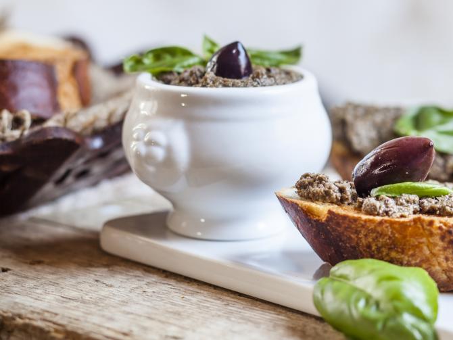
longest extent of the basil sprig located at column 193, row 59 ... 6.3 cm
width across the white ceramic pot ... 6.7 cm
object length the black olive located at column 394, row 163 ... 2.6 cm
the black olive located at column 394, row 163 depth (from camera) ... 31.1 cm
